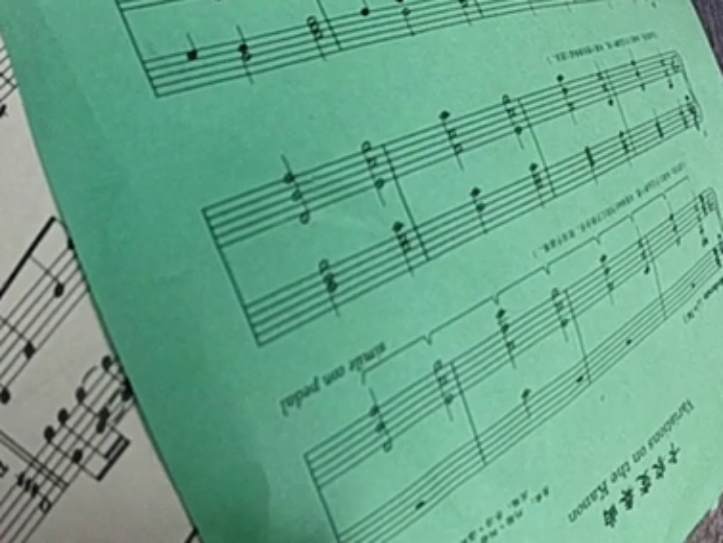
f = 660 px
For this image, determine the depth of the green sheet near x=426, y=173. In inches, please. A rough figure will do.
~5 inches.
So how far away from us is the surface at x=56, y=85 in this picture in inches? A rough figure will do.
~4 inches.
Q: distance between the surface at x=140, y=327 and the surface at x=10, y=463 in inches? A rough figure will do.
~1 inch.
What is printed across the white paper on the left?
It has black musical staves with notes on them.
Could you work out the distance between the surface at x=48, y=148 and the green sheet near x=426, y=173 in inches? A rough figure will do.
~3 inches.
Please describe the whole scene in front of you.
A green sheet of printed piano-style music fills most of the view, turned so that its title is upside down near the bottom right. A white page of music shows from beneath it on the left, and small bits of a dark surface are visible at the right corners.
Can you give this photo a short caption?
Printed sheet music on green paper, lying over a white page of music.
